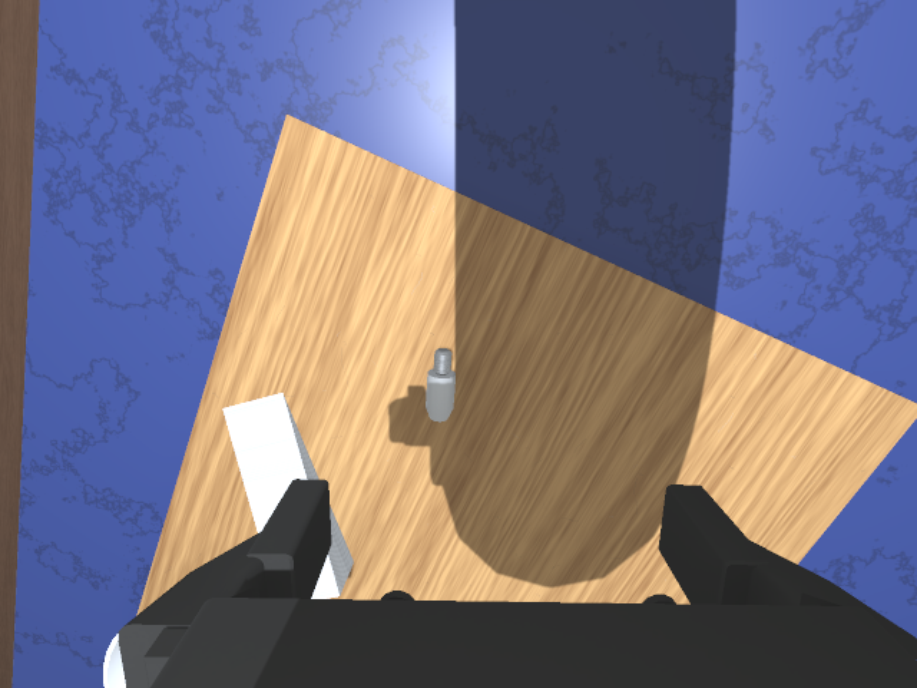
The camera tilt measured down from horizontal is 72°.
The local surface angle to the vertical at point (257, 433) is 76°.
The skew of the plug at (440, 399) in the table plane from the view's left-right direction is 86°.
